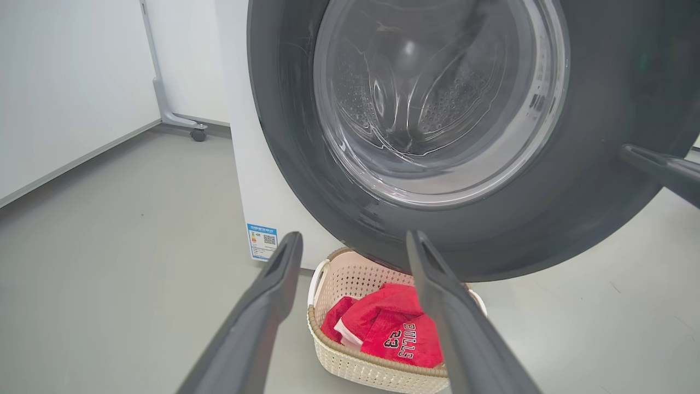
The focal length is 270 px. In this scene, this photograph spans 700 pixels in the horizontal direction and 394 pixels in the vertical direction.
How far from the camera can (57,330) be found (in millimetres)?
389

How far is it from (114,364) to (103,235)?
28.8 centimetres

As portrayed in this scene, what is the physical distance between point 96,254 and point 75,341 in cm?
18.2

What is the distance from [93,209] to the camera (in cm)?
57.8

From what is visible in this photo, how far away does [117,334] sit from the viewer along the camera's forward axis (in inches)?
16.33

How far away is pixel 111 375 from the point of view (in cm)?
37.1

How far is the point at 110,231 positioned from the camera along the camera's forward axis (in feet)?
1.813

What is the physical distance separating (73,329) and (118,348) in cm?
8.2

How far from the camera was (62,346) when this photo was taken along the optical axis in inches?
14.81

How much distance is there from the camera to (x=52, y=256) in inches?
18.59

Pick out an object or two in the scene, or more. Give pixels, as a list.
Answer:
- door (307, 163)
- basket (350, 361)

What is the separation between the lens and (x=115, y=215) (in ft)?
1.920

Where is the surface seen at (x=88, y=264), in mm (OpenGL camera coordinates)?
(-496, -104, -486)

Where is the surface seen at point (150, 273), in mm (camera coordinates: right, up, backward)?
(-388, -125, -508)
